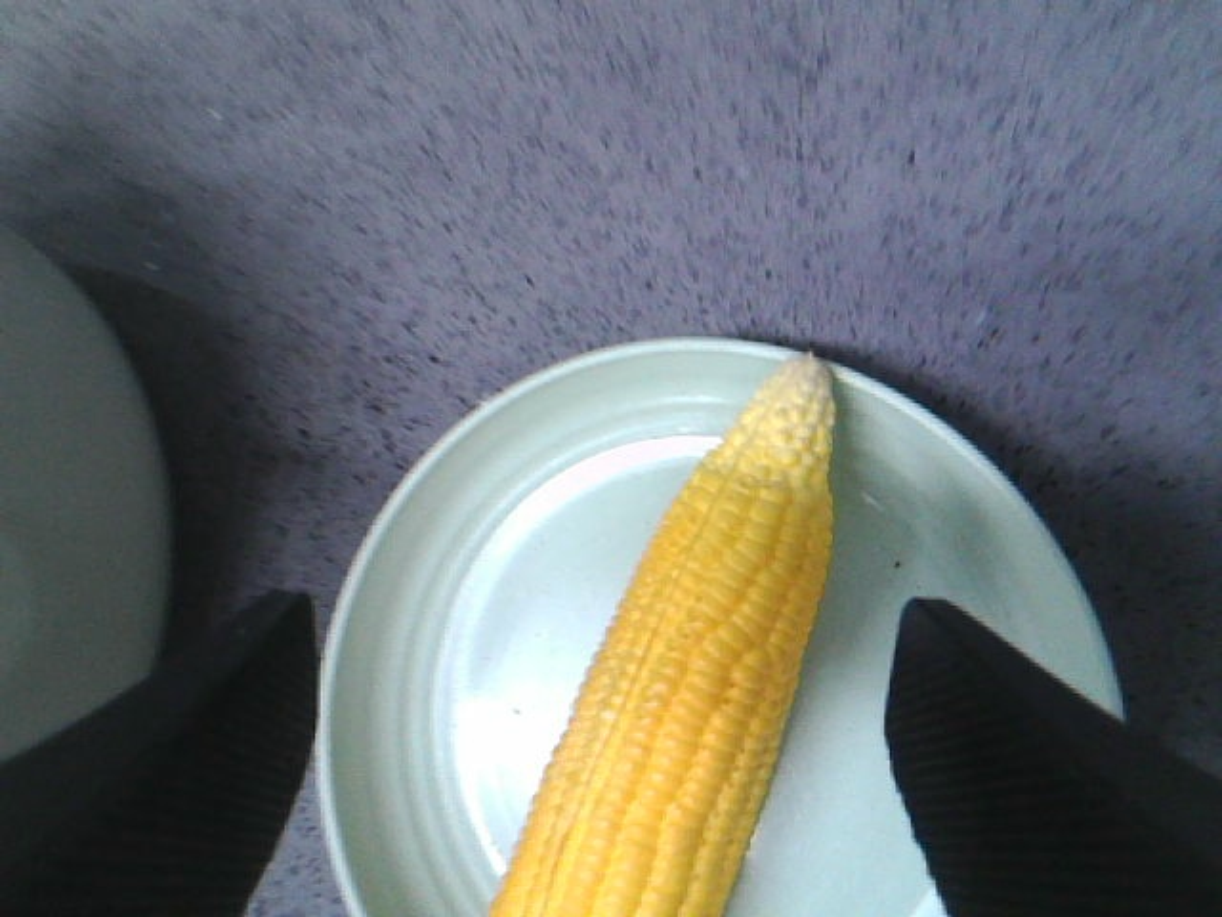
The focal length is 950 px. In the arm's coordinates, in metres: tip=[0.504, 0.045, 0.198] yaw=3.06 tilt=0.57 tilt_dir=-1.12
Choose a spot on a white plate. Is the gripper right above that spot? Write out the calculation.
White plate: at (489, 574)
Going straight down, the gripper lands at: (738, 614)
Offset right in the image: about -0.077 m
Offset up in the image: about 0.006 m
Image right, in the arm's axes = (cos(yaw), sin(yaw)) = (cos(3.06), sin(3.06)) = (-0.997, 0.082)
Image up, in the arm's axes = (-sin(yaw), cos(yaw)) = (-0.082, -0.997)
Move = offset right * image right + offset up * image up = -0.077 * (-0.997, 0.082) + 0.006 * (-0.082, -0.997) = (0.076, -0.012) m
Goal = tip + move = (0.504, 0.045) + (0.076, -0.012) = (0.580, 0.033) m
Distance to move = sqrt(0.076^2 + (-0.012)^2) = 0.077 m
Lined up (within 0.02 m)? 0.077 >= 0.02, so no
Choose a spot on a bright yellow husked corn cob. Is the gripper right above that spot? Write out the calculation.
Bright yellow husked corn cob: at (646, 803)
Going straight down, the gripper lands at: (738, 614)
Offset right in the image: about -0.020 m
Offset up in the image: about -0.041 m
Image right, in the arm's axes = (cos(yaw), sin(yaw)) = (cos(3.06), sin(3.06)) = (-0.997, 0.082)
Image up, in the arm's axes = (-sin(yaw), cos(yaw)) = (-0.082, -0.997)
Move = offset right * image right + offset up * image up = -0.020 * (-0.997, 0.082) + (-0.041) * (-0.082, -0.997) = (0.023, 0.039) m
Goal = tip + move = (0.504, 0.045) + (0.023, 0.039) = (0.527, 0.084) m
Distance to move = sqrt(0.023^2 + 0.039^2) = 0.045 m
Lined up (within 0.02 m)? 0.045 >= 0.02, so no
